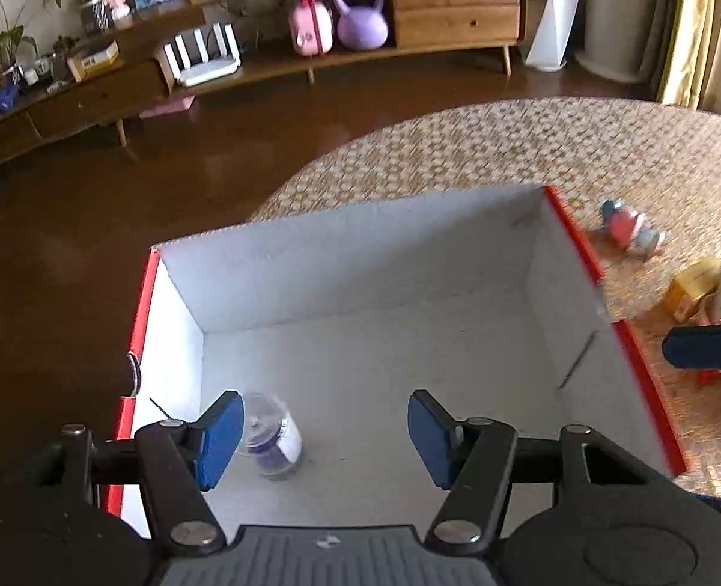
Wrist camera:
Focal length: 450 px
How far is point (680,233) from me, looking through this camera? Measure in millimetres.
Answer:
About 395 mm from the camera.
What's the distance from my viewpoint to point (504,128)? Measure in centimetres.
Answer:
52.4 cm.
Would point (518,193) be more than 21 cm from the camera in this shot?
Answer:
yes
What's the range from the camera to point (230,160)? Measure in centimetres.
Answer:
About 142.3 cm from the camera.
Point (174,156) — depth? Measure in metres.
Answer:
Its depth is about 1.482 m.
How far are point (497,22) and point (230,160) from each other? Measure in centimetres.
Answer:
It comes to 110.8 cm.
